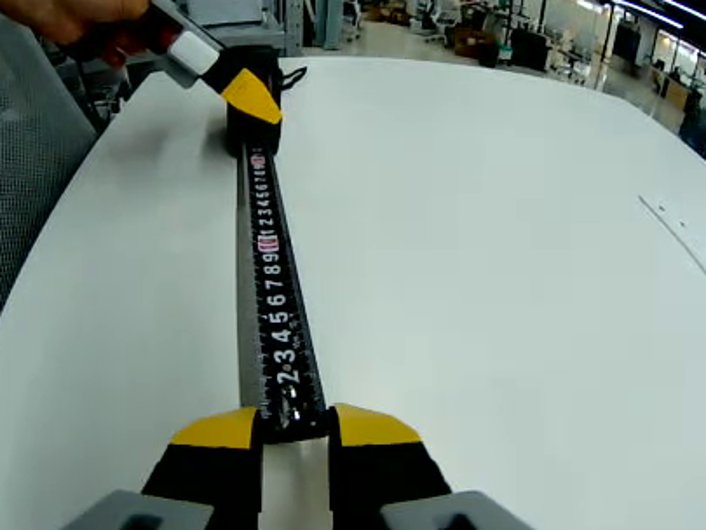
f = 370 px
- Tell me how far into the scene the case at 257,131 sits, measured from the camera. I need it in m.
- It's 0.268 m away.
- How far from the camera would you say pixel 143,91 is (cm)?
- 41.3 cm from the camera.
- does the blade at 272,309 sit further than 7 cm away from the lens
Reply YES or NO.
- YES
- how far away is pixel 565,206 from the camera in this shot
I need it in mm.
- Looks like 288 mm.
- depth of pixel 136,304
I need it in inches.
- 6.8 in, roughly.
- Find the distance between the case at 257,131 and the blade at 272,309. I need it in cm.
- Close to 17.5 cm.
